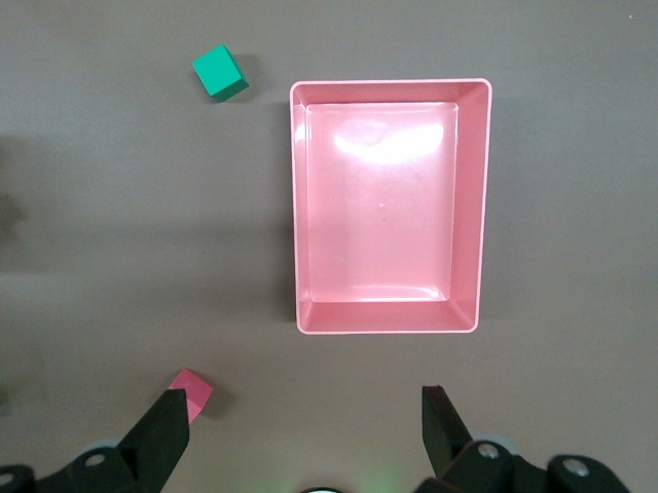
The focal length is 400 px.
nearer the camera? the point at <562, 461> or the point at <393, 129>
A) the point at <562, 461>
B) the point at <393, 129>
A

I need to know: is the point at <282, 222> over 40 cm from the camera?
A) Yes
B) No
A

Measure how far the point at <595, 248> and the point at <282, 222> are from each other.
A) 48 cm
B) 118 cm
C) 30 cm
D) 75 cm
A

